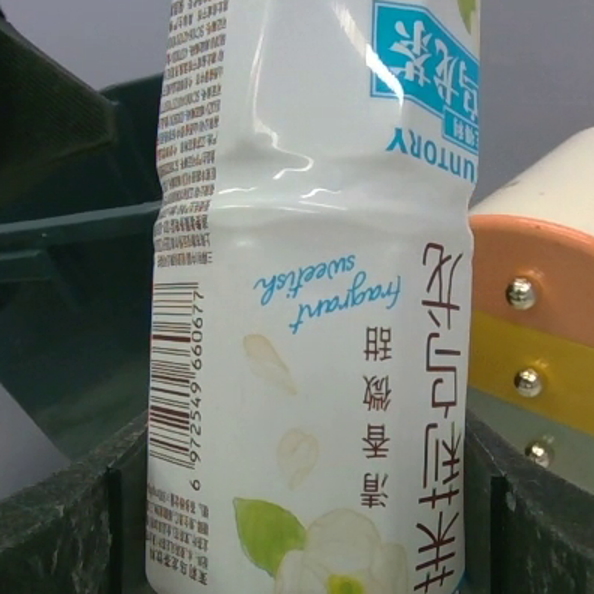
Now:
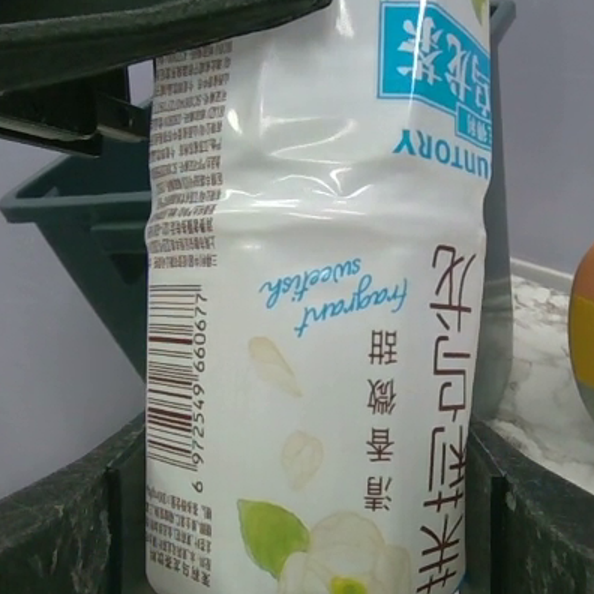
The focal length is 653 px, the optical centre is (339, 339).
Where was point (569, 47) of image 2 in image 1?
hidden
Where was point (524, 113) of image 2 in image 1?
hidden
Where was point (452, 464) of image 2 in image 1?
on the gripper
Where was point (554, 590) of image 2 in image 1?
on the gripper
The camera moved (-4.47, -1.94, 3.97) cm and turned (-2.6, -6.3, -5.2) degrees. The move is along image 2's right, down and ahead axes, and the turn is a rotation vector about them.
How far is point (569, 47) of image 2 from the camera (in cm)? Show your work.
Same point in image 1: hidden, so can't triangulate
Depth ≈ 62.3 cm
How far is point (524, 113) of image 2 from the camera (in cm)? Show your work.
Same point in image 1: hidden, so can't triangulate
Depth ≈ 70.7 cm
